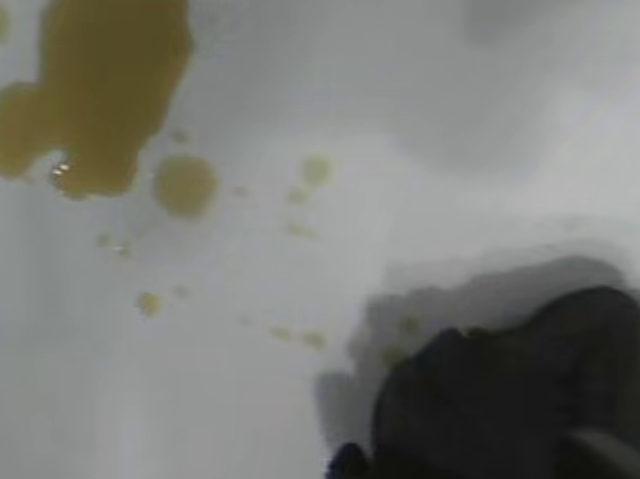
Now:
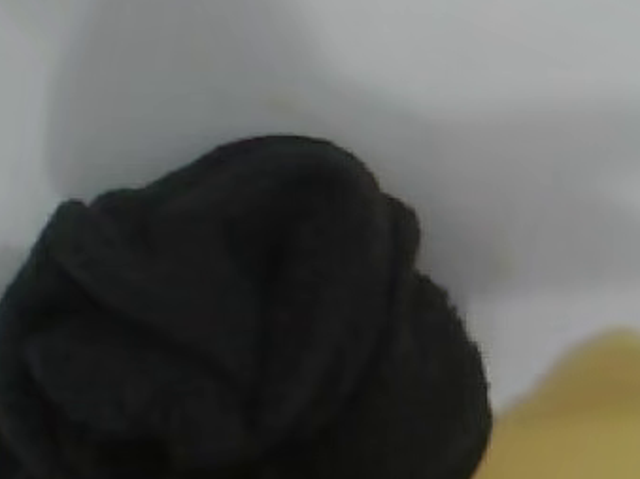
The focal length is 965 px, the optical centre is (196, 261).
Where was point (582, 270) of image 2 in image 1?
out of view
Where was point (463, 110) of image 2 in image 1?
out of view
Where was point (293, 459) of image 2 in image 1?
on the gripper
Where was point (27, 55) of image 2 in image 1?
out of view
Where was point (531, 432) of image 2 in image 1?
out of view
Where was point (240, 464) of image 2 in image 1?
on the gripper
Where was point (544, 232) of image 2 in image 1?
out of view
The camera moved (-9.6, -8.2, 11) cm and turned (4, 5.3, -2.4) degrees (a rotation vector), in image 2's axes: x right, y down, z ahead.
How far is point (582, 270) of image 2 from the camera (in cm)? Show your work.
Same point in image 1: out of view, so can't triangulate
Depth by eye ≈ 13.4 cm
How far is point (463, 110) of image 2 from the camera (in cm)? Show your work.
Same point in image 1: out of view, so can't triangulate
Depth by eye ≈ 13.6 cm
